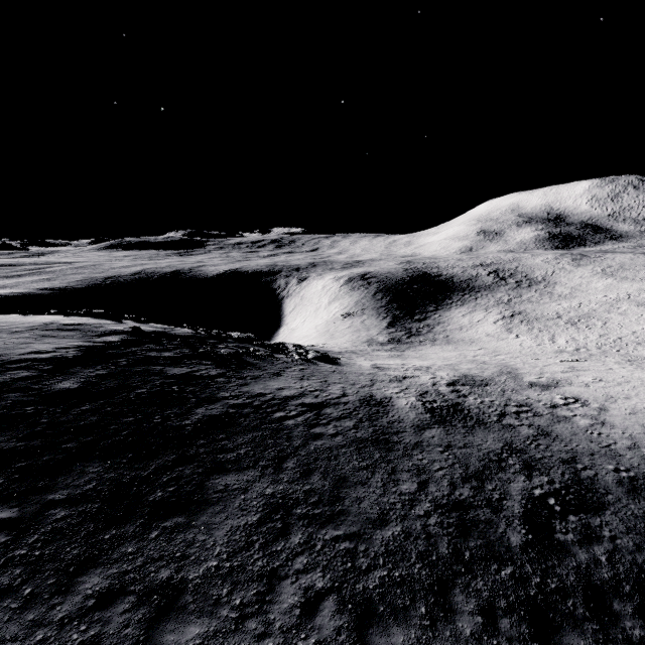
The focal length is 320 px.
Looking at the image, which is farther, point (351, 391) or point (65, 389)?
point (351, 391)

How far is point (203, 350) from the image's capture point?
20359 millimetres

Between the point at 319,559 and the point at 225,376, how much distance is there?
11129 millimetres

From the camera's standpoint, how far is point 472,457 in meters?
13.5

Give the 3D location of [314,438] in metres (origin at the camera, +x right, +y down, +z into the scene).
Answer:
(-0.31, 4.72, 13.07)

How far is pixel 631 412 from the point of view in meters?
18.4

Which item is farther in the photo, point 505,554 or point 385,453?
point 385,453

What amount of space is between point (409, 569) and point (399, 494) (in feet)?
8.71

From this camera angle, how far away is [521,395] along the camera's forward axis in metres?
21.0

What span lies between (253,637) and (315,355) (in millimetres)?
19726

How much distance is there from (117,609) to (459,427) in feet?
47.0

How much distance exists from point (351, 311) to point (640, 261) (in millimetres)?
68242

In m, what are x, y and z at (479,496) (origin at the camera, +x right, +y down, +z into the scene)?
(5.47, 6.07, 11.26)

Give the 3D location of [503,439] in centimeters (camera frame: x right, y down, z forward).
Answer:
(844, 548, 1505)

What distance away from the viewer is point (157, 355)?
18.8m

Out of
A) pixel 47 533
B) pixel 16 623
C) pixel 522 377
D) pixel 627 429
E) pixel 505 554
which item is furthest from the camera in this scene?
pixel 522 377

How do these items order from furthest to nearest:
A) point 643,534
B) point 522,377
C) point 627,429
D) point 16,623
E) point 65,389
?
point 522,377 > point 627,429 > point 65,389 > point 643,534 > point 16,623

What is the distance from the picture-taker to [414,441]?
14039 millimetres

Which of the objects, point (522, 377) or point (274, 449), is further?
point (522, 377)

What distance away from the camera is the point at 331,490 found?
10508 mm

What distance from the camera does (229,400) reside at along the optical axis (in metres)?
14.9

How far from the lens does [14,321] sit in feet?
68.0

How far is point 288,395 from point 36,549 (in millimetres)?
10527
